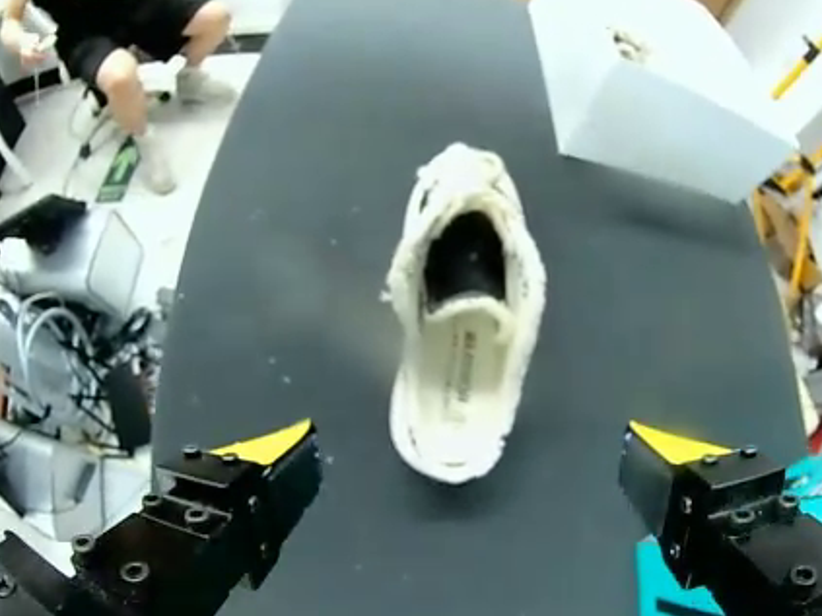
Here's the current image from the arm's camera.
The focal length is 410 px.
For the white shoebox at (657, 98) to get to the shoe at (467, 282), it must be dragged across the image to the left.
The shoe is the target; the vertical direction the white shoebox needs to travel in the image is down.
